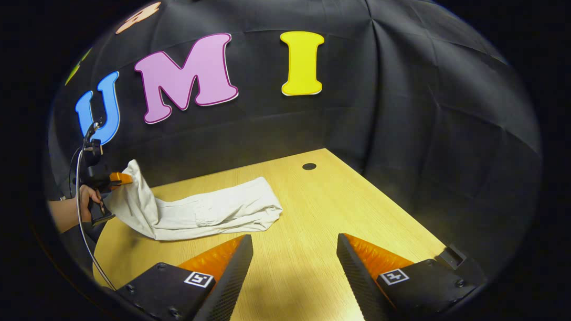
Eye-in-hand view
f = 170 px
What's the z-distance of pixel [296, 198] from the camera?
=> Close to 520 millimeters.
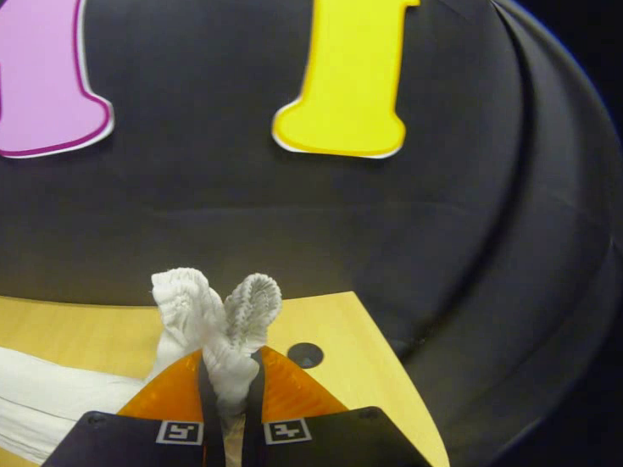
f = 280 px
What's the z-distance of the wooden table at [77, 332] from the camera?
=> Close to 272 millimeters.
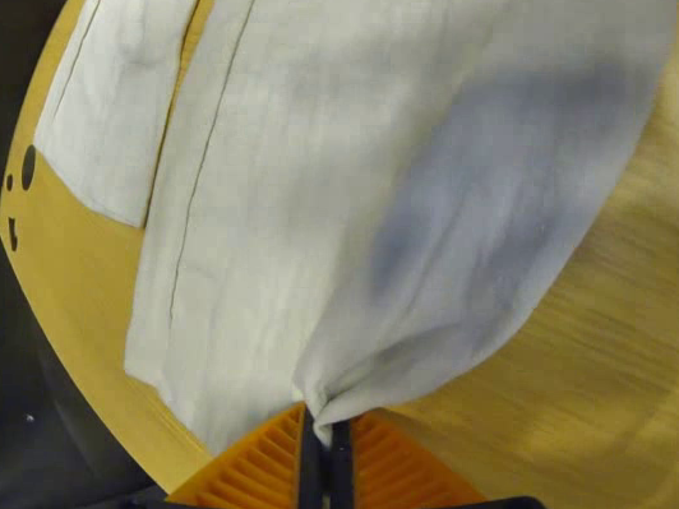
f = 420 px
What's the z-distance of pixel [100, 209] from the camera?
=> Close to 238 millimeters.
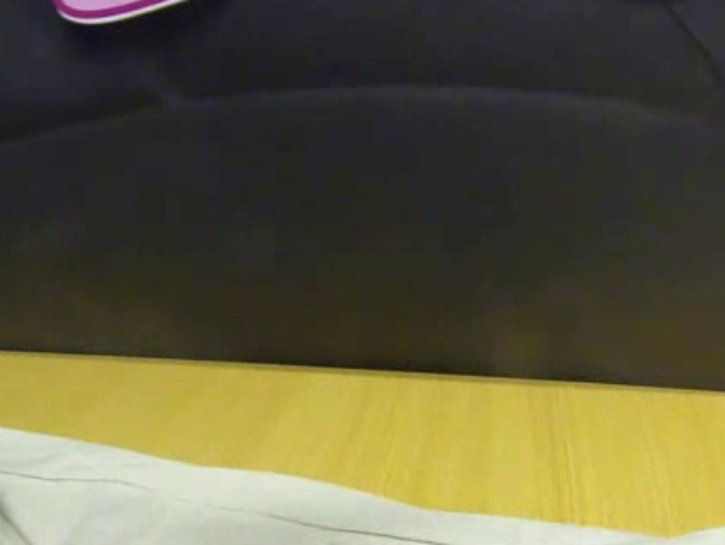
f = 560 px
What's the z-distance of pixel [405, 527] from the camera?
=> Close to 275 millimeters.
